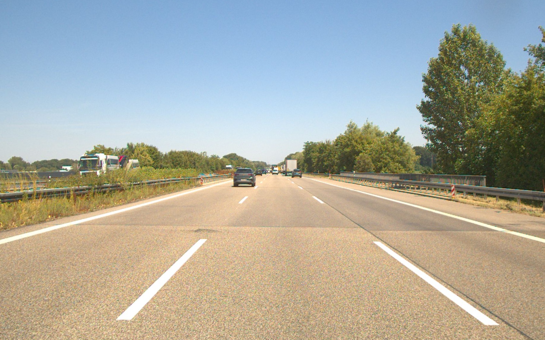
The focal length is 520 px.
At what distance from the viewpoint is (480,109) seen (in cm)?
3715

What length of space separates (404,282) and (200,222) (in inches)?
344

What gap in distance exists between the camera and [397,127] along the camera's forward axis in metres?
78.2

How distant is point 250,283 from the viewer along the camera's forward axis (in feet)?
22.8

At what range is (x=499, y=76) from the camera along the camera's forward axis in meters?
32.3

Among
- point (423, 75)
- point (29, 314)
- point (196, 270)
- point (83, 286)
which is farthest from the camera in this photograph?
point (423, 75)

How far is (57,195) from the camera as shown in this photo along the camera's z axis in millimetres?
18913

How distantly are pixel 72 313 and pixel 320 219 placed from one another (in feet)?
36.4

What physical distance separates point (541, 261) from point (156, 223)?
9776 mm

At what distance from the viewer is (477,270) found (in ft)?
26.3

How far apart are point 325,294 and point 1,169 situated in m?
14.5

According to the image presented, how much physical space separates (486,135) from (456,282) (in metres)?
26.0

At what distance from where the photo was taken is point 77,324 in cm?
518

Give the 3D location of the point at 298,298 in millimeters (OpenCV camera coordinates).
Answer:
(312, 1474, 6218)

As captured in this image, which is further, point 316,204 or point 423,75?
point 423,75

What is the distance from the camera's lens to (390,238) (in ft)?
38.2

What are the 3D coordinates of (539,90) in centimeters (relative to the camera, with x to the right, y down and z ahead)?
(1311, -372, 2488)

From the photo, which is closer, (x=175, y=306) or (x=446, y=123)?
(x=175, y=306)

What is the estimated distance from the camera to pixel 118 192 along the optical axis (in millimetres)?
23724

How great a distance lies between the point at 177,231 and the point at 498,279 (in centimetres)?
769

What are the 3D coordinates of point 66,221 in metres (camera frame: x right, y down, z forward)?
(-5.91, 1.41, 14.98)

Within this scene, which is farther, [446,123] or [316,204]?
[446,123]

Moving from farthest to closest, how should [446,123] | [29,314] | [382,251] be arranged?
[446,123] > [382,251] > [29,314]
